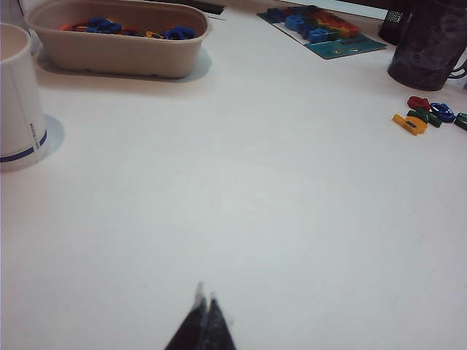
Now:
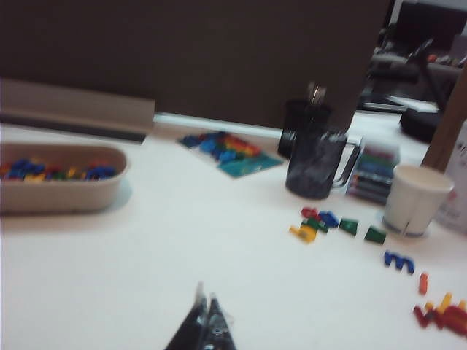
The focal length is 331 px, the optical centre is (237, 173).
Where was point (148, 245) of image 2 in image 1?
[229, 117]
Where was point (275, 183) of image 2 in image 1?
[376, 68]
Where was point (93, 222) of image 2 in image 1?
[171, 89]
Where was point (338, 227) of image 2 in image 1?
[454, 121]
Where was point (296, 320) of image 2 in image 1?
[398, 213]
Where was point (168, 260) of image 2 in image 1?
[251, 135]
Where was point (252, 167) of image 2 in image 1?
[348, 48]
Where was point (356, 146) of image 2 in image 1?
out of view
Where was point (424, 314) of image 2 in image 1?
out of view
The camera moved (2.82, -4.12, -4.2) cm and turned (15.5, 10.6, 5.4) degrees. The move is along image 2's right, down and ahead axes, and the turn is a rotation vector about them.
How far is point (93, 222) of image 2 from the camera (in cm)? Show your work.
Same point in image 1: (171, 89)
Lens distortion: small
Corrected for the turn = (171, 89) rotated by (-15.5, -10.6, -5.4) degrees = (103, 188)
Shift in y = 188 - 222 = -34 px
Pixels from centre = 188 - 173 = 15 px
Depth = (focal length × move down - pixels from centre × move ahead) / shift = (331 × (-4.12) - 15 × (-4.2)) / (-34) = (-1363.72 - (-63)) / (-34) = -1300.72 / (-34) = 38.3 cm
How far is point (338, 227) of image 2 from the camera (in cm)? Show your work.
Same point in image 1: (454, 121)
Lens distortion: small
Corrected for the turn = (454, 121) rotated by (-15.5, -10.6, -5.4) degrees = (372, 196)
Shift in x = 372 - 338 = 34 px
Pixels from centre = 372 - 237 = 135 px
Depth = (focal length × move right - pixels from centre × move ahead) / shift = (331 × 2.82 - 135 × (-4.2)) / 34 = (933.42 - (-567)) / 34 = 1500.42 / 34 = 44.1 cm
